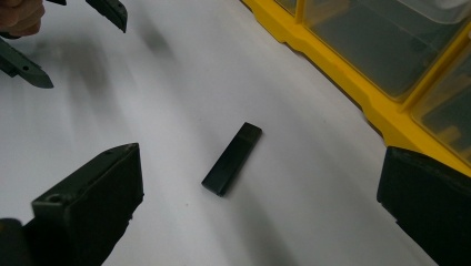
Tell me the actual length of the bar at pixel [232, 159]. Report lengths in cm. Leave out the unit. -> 6.2
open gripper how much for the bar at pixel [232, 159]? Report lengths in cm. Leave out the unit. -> 1.7
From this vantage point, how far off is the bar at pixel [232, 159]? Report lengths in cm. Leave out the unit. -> 18.0
